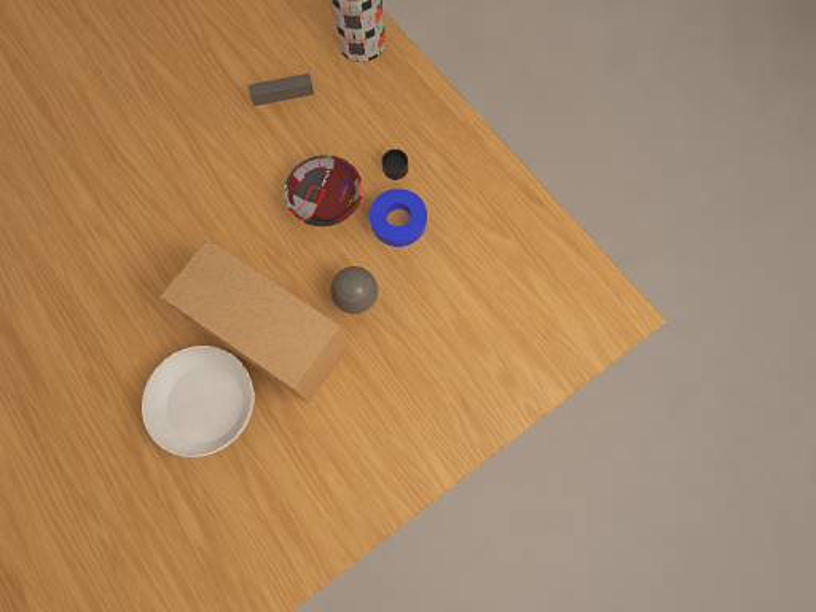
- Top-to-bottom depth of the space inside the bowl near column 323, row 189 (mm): 20 millimeters
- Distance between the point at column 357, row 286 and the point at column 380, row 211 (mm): 120 millimeters
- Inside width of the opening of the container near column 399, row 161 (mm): 32 millimeters
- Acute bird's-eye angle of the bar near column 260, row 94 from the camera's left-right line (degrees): 12°
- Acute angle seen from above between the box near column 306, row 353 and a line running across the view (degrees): 34°
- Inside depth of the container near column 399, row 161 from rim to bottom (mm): 15 millimeters
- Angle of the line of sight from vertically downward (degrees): 18°
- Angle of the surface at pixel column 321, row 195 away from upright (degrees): 90°
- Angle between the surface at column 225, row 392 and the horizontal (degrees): 0°
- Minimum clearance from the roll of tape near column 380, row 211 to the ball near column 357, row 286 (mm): 51 millimeters
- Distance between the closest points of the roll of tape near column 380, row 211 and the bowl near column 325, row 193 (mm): 14 millimeters
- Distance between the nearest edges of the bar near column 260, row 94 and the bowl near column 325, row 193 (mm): 112 millimeters
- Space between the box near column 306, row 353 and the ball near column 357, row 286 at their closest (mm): 27 millimeters
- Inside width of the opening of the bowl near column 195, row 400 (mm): 122 millimeters
